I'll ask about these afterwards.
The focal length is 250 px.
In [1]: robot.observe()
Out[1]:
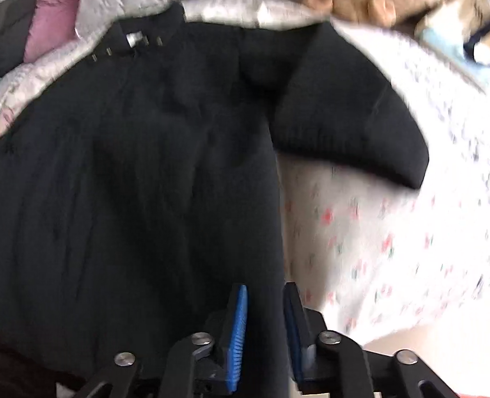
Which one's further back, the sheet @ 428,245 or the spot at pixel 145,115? the spot at pixel 145,115
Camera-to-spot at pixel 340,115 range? 8.9 inches
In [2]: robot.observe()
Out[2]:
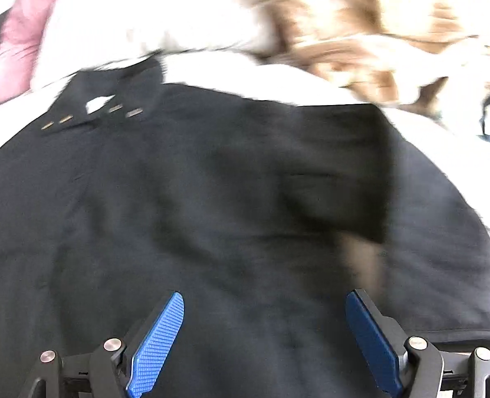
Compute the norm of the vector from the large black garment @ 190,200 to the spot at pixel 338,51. 15.8 inches
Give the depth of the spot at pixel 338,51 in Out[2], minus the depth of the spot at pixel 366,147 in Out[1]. 7.5 inches
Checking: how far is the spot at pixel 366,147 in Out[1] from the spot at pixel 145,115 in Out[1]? 11.9 inches
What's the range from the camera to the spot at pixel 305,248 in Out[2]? 8.0 inches
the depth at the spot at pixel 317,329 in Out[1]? 3.0 inches
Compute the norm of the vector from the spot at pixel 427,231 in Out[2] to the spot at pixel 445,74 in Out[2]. 18.7 inches
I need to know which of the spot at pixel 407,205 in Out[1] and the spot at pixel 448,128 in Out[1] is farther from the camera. the spot at pixel 448,128 in Out[1]
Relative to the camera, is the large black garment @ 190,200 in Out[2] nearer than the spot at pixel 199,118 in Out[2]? yes
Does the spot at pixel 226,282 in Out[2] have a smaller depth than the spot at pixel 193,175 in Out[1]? yes
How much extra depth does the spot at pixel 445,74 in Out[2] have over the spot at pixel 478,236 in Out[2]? 8.7 inches
